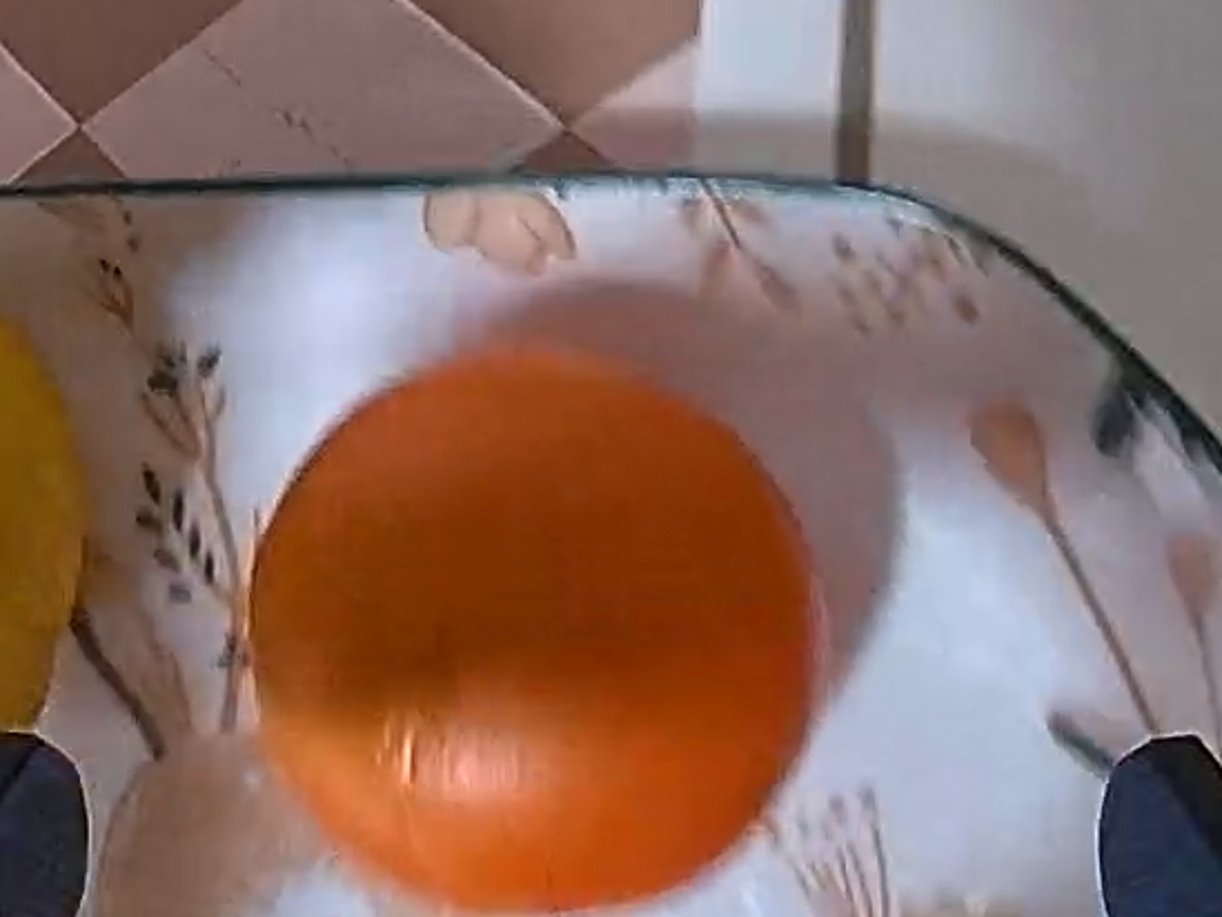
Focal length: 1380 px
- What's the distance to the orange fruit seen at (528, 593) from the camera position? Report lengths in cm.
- Maybe 13.2 centimetres.
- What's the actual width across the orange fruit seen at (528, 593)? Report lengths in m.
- 0.061 metres
